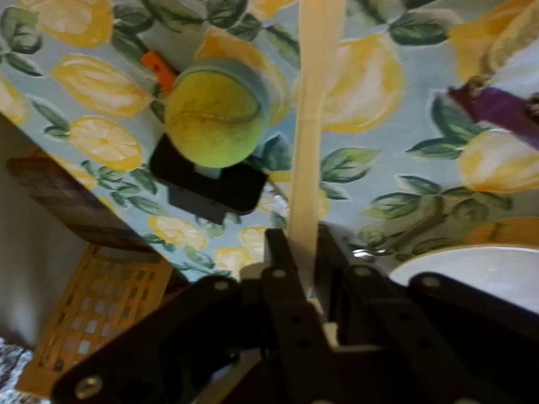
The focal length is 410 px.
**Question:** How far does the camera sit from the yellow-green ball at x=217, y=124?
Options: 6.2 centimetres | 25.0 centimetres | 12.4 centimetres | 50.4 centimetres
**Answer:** 25.0 centimetres

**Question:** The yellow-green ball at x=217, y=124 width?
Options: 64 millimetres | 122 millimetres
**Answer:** 64 millimetres

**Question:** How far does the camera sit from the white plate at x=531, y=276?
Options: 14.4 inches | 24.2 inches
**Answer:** 14.4 inches

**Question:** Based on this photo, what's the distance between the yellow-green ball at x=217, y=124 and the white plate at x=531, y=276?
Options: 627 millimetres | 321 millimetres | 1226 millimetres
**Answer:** 321 millimetres

